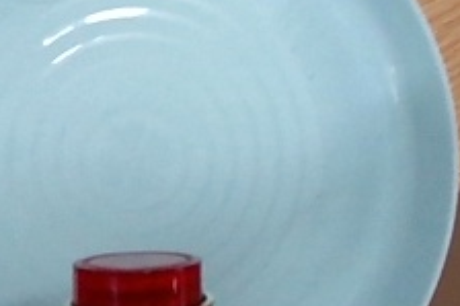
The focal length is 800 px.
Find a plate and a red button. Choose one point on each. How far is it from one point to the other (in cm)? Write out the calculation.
Plate: at (124, 42), depth ≈ 22.7 cm
Red button: at (116, 284), depth ≈ 13.4 cm
Difference across the image ≈ 4.3 cm
Depth difference = 22.7 - 13.4 = 9.3 cm
Total distance = sqrt(difference across the image^2 + depth difference^2) = sqrt(4.3^2 + 9.3^2) = 10.2 cm
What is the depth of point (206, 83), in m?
0.230
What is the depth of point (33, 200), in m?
0.223
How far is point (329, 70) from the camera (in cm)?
23.4
